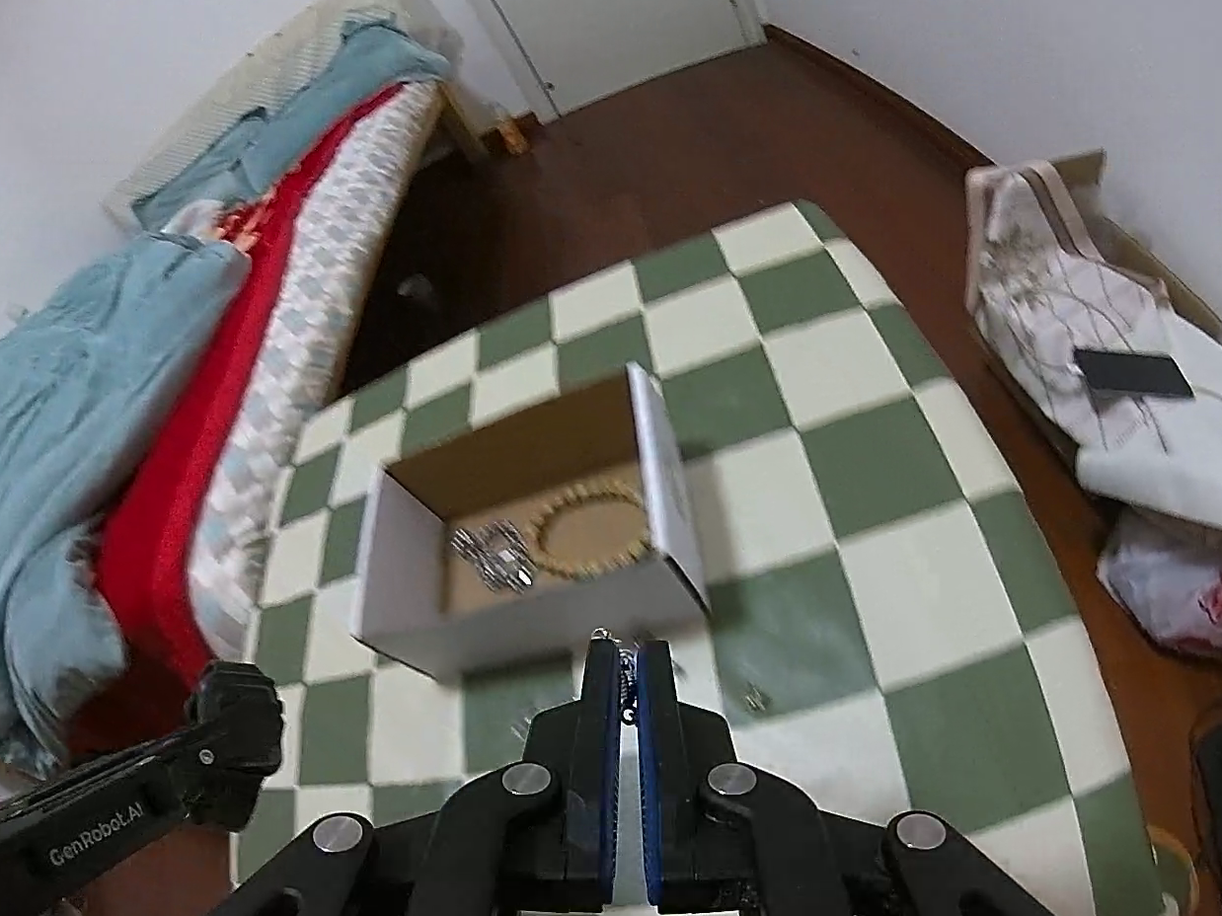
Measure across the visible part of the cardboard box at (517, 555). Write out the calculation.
True span ≈ 13.9 cm
Edge pixels: (487, 425), (540, 654)
Apparent span = √((540 − 487)² + (654 − 425)²) = 235 px
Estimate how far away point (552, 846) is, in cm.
6.9
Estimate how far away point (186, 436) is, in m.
0.62
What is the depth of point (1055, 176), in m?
0.55
